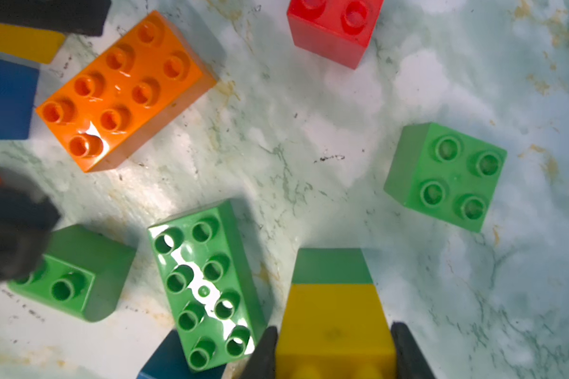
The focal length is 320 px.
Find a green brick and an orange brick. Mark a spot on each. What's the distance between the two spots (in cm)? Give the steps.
Green brick: at (77, 284), depth ≈ 12.4 cm
Orange brick: at (147, 77), depth ≈ 13.2 cm
Gap across the image ≈ 8.1 cm
Depth gap = 13.2 - 12.4 = 0.8 cm
Straight-line distance = √(gap across the image² + depth gap²) = √(8.1² + 0.8²) = 8.1 cm
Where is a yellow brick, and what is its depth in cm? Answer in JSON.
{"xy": [334, 347], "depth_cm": 8.4}
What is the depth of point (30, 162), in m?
0.151
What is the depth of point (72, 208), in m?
0.153
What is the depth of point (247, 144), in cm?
15.4
